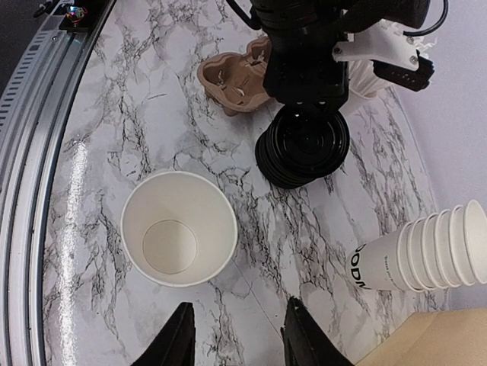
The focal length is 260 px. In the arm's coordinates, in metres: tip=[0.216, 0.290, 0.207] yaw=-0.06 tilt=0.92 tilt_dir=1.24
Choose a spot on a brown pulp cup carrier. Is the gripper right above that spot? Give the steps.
Brown pulp cup carrier: at (230, 76)
Spot straight below the gripper: (180, 299)
Error right in the image ≈ 0.054 m
Error up in the image ≈ 0.325 m
Image right, in the arm's axes = (cos(yaw), sin(yaw)) = (cos(-0.06), sin(-0.06)) = (0.998, -0.060)
Image up, in the arm's axes = (-sin(yaw), cos(yaw)) = (0.060, 0.998)
Move = error right × image right + error up × image up = 0.054 × (0.998, -0.060) + 0.325 × (0.060, 0.998) = (0.073, 0.321) m
Goal = tip + move = (0.216, 0.290) + (0.073, 0.321) = (0.289, 0.611) m
Length of the move = √(0.073² + 0.321²) = 0.329 m
Lined up (within 0.02 m)? 0.329 ≥ 0.02, so no
